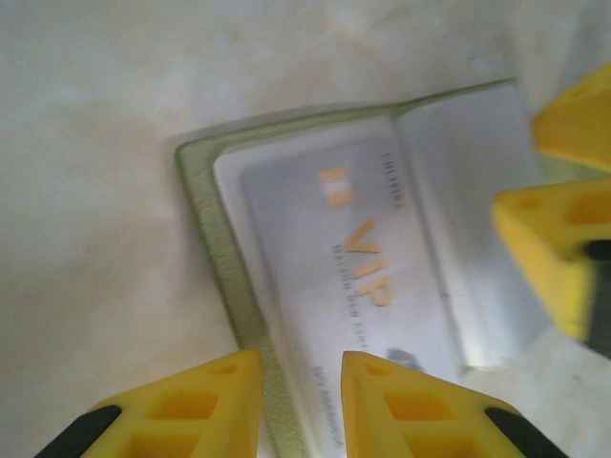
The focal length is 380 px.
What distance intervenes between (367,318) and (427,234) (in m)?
0.04

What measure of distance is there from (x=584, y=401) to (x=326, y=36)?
0.20 m

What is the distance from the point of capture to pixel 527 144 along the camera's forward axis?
154 millimetres

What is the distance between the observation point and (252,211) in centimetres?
10.2

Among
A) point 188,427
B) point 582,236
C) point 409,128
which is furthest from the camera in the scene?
point 409,128

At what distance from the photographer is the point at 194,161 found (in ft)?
0.34

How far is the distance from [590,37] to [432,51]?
12.2 cm

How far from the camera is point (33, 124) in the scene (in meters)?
0.09

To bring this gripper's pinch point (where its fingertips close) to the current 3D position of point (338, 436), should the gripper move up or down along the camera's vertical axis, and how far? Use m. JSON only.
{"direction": "down", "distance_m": 0.025}

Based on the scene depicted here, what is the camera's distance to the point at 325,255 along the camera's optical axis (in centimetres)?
10.9

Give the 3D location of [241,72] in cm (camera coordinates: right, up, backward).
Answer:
(-1.8, 4.9, -11.3)

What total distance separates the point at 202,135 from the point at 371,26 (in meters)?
0.08

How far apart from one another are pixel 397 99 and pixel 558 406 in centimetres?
15.6

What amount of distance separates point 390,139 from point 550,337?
0.12 m

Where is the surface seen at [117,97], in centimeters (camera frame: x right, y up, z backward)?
(-4.8, 3.5, -9.8)

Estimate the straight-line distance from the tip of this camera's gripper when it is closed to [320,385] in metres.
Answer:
0.02

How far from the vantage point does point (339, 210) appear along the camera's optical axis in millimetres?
112

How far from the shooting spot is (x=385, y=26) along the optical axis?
140 millimetres

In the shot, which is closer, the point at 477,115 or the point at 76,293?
the point at 76,293

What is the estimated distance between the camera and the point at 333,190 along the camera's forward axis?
112mm

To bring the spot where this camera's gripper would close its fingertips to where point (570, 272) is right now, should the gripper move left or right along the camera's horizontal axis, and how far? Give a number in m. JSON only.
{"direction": "right", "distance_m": 0.058}

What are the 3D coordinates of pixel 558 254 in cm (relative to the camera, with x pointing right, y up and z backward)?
(5.8, -0.5, -8.2)

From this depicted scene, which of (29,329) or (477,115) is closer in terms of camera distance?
(29,329)

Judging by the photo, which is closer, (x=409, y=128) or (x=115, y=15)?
(x=115, y=15)

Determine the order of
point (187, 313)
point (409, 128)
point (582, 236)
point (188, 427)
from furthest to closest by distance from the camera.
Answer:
point (409, 128) > point (187, 313) > point (582, 236) > point (188, 427)

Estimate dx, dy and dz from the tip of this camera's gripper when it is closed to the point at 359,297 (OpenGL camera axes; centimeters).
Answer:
(1.7, 1.5, -1.8)

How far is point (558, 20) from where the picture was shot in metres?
0.19
